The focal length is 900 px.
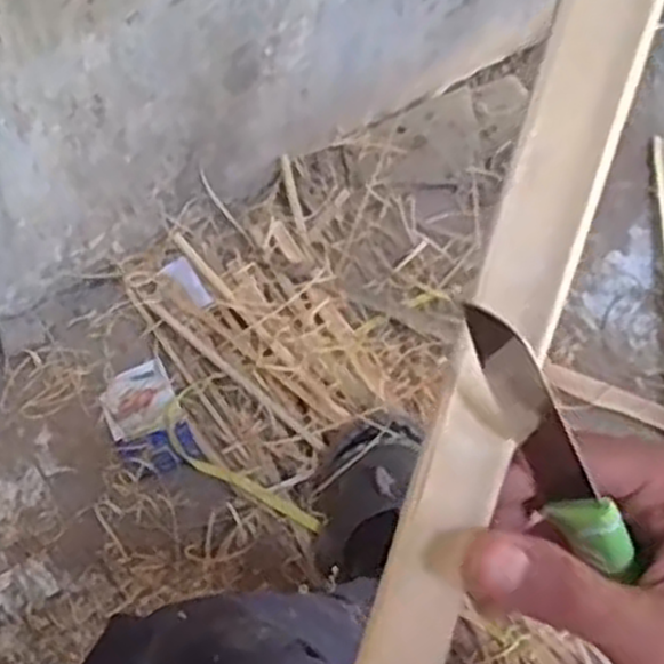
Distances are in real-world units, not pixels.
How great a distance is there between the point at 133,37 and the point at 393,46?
432 millimetres

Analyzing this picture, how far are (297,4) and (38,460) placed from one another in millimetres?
620

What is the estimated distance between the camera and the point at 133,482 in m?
0.99

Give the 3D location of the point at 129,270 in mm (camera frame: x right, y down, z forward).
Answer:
(-269, -79, 1185)

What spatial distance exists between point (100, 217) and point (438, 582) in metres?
0.96

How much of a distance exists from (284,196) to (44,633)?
69.4 centimetres

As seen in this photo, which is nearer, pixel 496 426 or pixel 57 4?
pixel 496 426

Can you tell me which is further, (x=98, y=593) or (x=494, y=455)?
(x=98, y=593)

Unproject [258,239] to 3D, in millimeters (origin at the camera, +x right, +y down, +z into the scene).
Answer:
(-104, -118, 1240)

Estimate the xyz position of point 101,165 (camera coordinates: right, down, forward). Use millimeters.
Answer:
(-279, -196, 1089)

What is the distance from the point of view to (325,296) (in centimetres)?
118.3

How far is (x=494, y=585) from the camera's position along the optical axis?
265 millimetres

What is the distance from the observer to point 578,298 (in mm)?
1267

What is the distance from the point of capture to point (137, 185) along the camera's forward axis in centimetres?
115.9

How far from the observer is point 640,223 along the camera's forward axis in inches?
53.99

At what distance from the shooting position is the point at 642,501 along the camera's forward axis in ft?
0.97

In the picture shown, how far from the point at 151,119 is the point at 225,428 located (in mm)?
373

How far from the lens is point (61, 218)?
3.622 ft

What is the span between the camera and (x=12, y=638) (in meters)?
0.91

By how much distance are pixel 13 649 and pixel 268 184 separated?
73.4 cm
